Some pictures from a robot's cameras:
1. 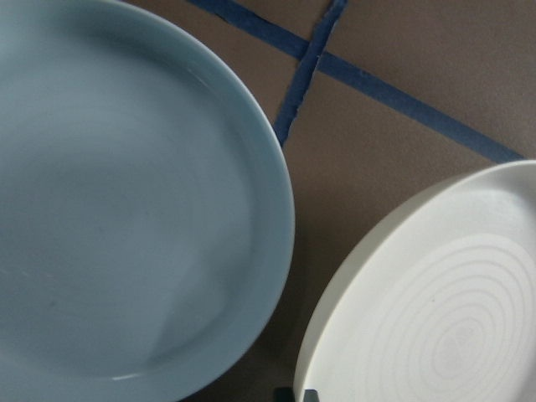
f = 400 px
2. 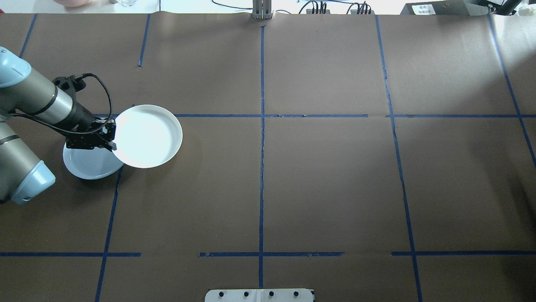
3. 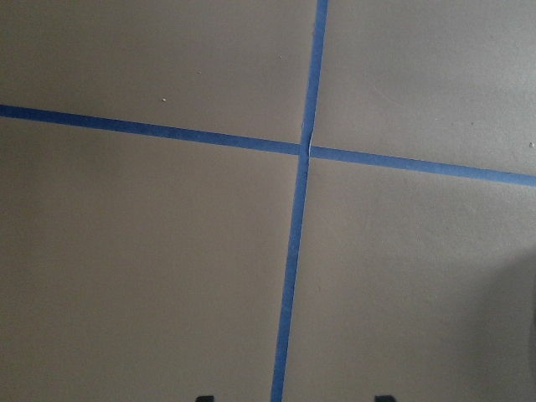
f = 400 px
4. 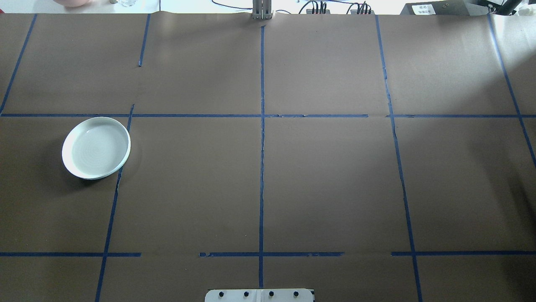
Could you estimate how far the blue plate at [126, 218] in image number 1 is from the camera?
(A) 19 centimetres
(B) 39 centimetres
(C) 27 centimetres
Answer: A
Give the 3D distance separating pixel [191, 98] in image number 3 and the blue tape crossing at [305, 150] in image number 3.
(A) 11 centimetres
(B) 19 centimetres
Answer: A
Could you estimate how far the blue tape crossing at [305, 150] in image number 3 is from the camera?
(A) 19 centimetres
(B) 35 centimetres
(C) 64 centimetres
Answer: B
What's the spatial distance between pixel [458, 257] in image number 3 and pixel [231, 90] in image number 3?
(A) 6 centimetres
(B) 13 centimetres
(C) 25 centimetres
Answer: C
